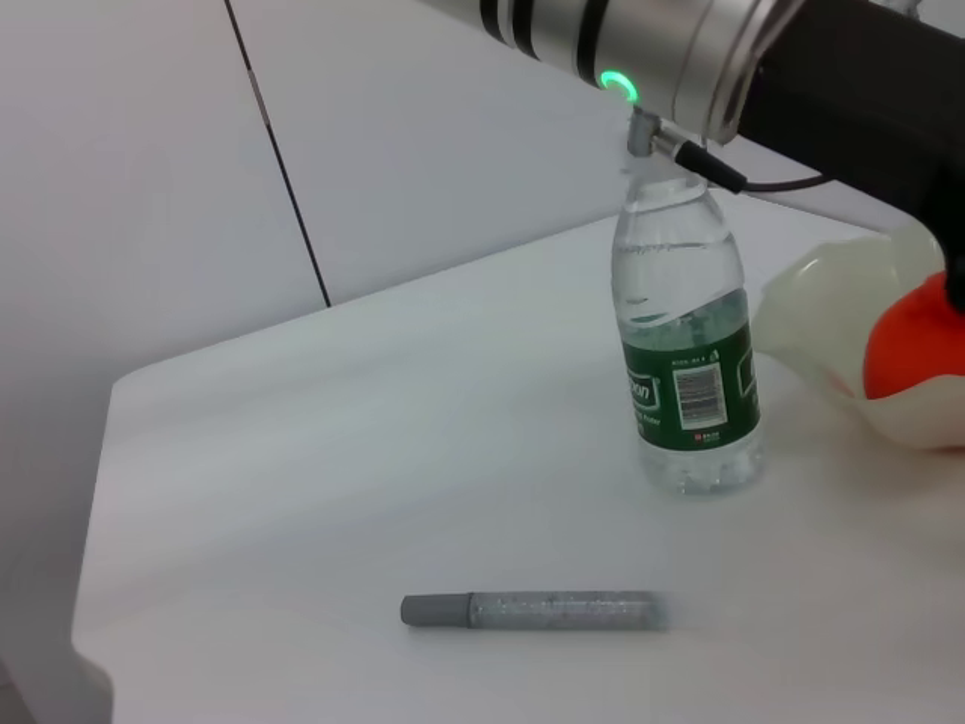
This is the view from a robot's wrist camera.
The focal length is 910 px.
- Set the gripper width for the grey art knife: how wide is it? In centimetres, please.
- roughly 1.5 cm
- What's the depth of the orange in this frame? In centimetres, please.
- roughly 42.9 cm
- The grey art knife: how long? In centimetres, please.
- roughly 11.4 cm
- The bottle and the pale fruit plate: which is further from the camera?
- the pale fruit plate
